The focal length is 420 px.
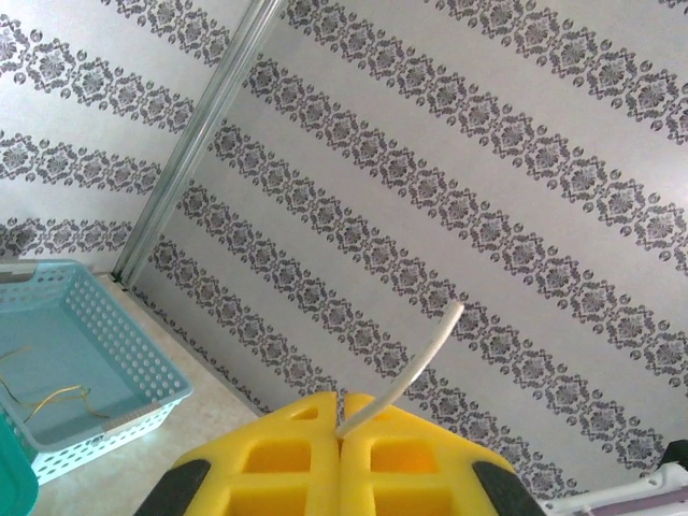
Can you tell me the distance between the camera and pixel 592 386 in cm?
62.6

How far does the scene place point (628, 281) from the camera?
60.1 cm

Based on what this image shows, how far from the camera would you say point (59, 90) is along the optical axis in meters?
0.560

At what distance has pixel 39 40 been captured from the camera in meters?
0.505

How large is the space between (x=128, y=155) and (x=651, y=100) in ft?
2.634

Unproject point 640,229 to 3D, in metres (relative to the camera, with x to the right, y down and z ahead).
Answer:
(0.428, -0.045, 0.590)

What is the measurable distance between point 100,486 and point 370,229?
0.512 metres

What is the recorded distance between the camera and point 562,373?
63.9 centimetres

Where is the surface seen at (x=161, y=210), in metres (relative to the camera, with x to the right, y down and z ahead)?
(-0.345, -0.101, 0.832)

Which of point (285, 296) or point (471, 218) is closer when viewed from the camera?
point (471, 218)

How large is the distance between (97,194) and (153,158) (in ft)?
0.382

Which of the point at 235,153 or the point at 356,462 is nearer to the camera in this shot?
the point at 356,462

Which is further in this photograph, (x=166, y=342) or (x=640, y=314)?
(x=166, y=342)

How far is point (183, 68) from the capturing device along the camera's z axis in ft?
2.289

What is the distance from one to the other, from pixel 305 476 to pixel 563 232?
0.661m

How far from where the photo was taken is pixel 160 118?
0.727 meters

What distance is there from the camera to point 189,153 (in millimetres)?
796
